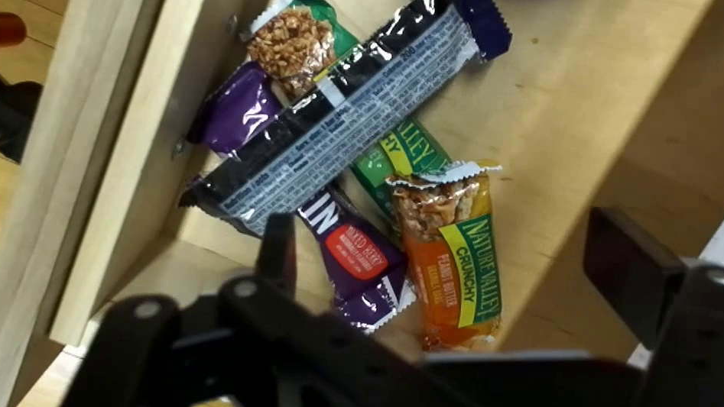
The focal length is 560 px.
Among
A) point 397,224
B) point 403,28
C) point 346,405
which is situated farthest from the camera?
point 397,224

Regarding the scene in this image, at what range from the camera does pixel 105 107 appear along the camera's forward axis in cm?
17.0

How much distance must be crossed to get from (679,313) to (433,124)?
0.195 metres

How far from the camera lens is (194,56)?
0.646 feet

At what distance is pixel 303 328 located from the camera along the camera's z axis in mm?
96

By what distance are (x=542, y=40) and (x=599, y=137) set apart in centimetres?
5.8

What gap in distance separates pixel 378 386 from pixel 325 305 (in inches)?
9.14

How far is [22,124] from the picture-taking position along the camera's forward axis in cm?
24.8

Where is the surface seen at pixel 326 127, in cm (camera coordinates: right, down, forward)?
(-1.5, -3.3, 24.0)

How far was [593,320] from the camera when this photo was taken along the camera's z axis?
0.322 meters

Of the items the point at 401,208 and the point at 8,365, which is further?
the point at 401,208

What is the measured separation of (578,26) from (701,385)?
0.225 meters

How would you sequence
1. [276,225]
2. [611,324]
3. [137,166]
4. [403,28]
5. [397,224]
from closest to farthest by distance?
[276,225] < [137,166] < [403,28] < [397,224] < [611,324]

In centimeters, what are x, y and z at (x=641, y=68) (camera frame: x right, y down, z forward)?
(13.6, -6.6, 27.6)

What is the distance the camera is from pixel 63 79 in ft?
0.546

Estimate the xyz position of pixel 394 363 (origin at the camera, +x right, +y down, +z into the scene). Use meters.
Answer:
(0.005, 0.024, 0.086)

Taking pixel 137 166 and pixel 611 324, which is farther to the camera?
pixel 611 324

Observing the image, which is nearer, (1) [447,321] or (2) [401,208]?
(2) [401,208]

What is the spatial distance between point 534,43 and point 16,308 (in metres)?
0.247

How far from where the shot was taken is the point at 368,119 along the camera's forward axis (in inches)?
9.50

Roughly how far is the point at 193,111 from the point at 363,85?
75mm

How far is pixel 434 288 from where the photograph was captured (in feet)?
0.883

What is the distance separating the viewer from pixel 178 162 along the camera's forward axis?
25.8cm
